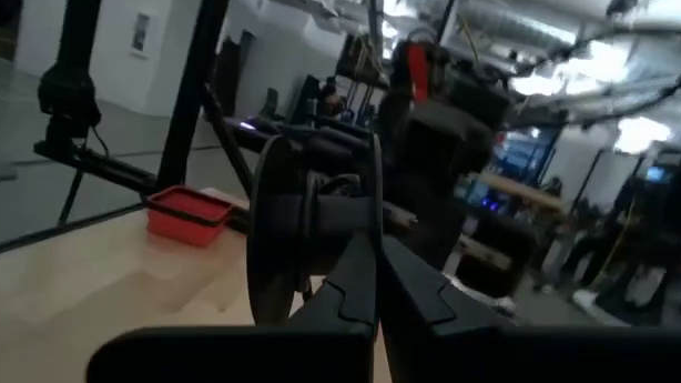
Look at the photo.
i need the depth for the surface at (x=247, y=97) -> 5.349 m
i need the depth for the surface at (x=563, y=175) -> 4.373 m
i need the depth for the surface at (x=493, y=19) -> 4.170 m
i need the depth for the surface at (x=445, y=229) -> 0.249 m
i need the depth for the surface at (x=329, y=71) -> 5.203 m
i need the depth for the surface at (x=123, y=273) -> 0.432 m
